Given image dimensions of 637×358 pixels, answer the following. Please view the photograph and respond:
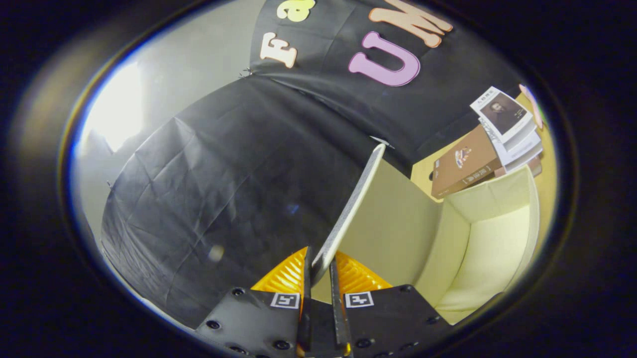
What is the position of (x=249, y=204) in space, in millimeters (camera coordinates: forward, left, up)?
(591, 286, -84)

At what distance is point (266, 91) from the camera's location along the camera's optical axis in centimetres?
87.0

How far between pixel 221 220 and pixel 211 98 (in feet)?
3.146

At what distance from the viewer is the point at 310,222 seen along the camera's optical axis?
0.632 meters

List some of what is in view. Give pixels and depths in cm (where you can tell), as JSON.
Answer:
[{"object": "storage box", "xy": [490, 249]}, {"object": "yellow tabletop", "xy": [423, 174], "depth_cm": 66.7}]

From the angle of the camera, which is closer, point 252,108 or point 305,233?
point 305,233

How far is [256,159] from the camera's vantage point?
2.222 ft

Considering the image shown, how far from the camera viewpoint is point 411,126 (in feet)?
2.502

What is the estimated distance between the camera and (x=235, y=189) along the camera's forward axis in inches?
23.54

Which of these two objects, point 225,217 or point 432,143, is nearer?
point 225,217

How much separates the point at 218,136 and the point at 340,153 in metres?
0.639

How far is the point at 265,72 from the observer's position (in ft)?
2.908

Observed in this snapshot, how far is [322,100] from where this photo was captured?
89.2 cm

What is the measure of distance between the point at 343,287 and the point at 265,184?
62.0 cm

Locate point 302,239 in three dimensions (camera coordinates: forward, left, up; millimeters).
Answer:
(591, 76, -237)

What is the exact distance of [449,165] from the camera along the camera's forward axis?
42.8 cm

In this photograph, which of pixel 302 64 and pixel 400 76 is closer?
pixel 400 76

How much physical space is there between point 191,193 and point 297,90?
933mm
